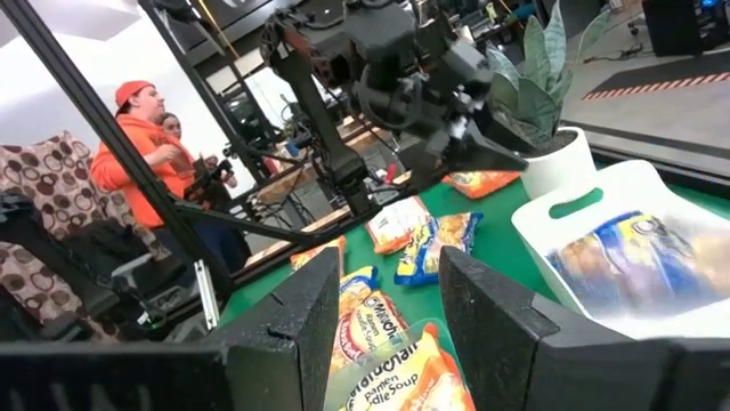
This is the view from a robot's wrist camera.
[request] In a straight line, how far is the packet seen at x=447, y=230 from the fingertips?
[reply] It's 43.1 centimeters.
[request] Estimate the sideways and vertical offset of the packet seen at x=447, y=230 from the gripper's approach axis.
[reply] Shift 11.1 centimeters right and 16.6 centimeters down.
